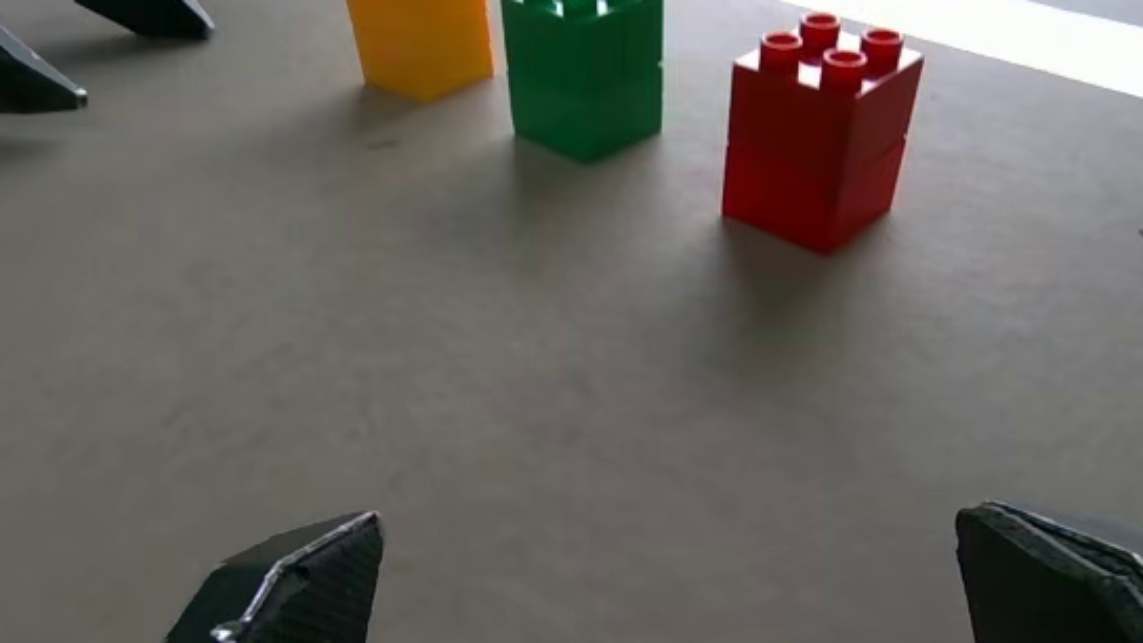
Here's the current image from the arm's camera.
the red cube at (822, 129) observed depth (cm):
18.9
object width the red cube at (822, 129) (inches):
1.8
